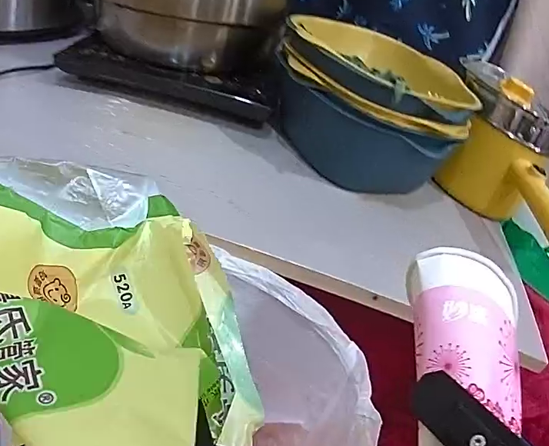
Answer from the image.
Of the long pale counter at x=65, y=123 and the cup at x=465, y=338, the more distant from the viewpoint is the long pale counter.
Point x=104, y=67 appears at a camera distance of 0.534 m.
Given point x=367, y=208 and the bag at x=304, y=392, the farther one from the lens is point x=367, y=208.
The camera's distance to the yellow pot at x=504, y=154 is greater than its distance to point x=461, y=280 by 0.364 m.
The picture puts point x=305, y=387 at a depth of 0.386 m.
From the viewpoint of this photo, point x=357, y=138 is 0.478 m away.
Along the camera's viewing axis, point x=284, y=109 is 0.563 m out.
